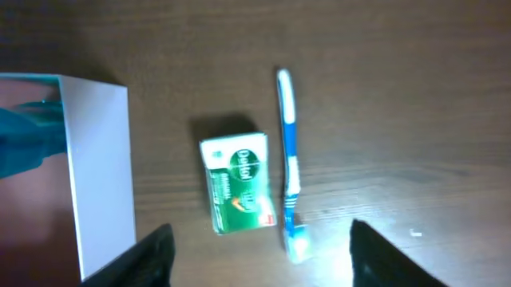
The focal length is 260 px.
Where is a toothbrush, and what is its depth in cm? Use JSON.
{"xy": [297, 239], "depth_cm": 25.9}
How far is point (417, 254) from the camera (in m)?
0.284
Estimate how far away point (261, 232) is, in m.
0.266
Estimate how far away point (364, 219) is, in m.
0.273
